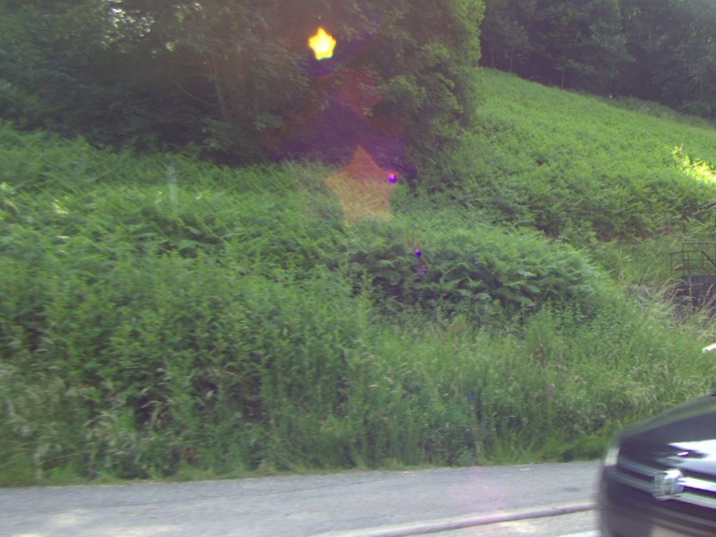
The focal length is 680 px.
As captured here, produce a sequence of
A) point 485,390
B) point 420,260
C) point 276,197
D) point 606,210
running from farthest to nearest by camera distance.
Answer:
point 606,210
point 276,197
point 420,260
point 485,390

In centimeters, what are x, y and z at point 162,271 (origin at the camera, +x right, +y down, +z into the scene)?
(-234, 5, 863)

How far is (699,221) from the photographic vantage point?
20.3 meters

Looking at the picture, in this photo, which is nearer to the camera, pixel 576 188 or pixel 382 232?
pixel 382 232

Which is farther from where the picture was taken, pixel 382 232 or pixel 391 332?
pixel 382 232

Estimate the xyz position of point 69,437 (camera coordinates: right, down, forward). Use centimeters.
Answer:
(-288, 165, 714)

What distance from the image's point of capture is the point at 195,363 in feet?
25.9

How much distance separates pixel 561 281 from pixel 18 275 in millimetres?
7674

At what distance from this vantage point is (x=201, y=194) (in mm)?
11530

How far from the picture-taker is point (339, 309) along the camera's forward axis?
8.95 meters

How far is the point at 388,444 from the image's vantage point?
7700mm

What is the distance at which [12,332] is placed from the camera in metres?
7.66

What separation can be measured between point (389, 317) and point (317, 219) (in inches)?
114

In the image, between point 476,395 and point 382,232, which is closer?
point 476,395

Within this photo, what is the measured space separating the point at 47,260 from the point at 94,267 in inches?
27.2

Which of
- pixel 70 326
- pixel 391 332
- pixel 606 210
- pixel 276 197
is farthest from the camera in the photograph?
pixel 606 210

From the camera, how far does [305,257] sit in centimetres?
1066

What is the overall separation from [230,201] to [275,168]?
3.65 meters

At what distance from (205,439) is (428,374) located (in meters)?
2.65

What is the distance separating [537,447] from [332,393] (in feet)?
8.41

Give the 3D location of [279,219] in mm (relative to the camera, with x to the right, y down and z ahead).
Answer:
(-1194, -717, 10955)

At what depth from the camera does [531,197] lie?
62.7 ft

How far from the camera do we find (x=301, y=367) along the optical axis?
812cm
